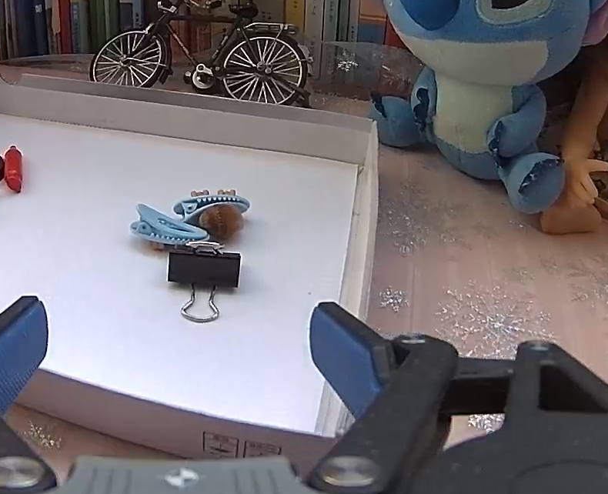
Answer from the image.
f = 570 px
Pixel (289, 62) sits 43 centimetres from the camera.
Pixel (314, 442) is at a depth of 18 centimetres.
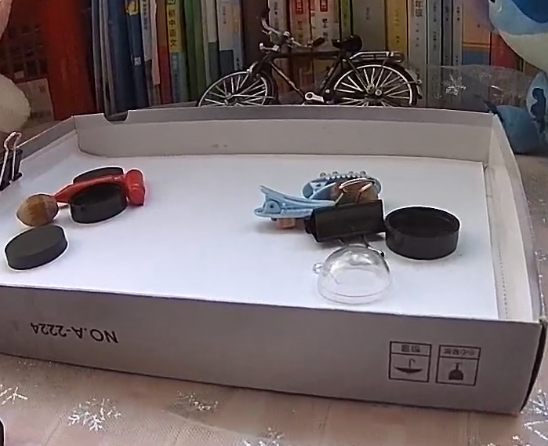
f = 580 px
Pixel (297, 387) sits 18 centimetres from the camera.
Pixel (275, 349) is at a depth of 17 centimetres.
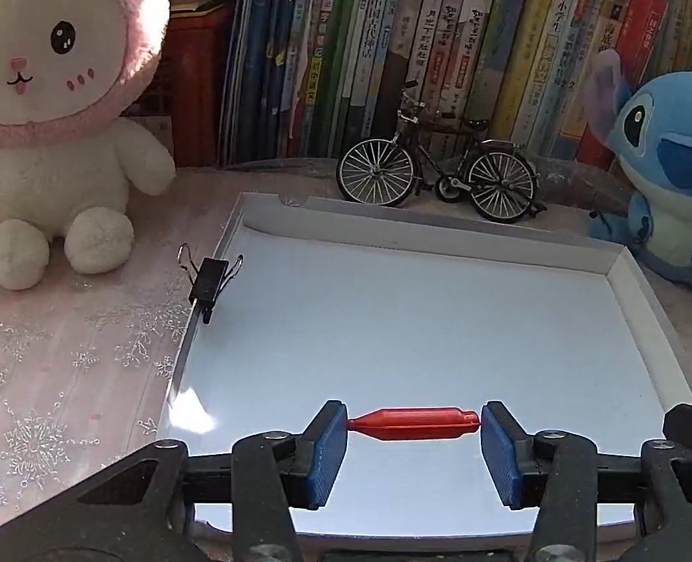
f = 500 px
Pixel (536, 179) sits 42 centimetres from the camera.
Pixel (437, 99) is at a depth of 43 centimetres.
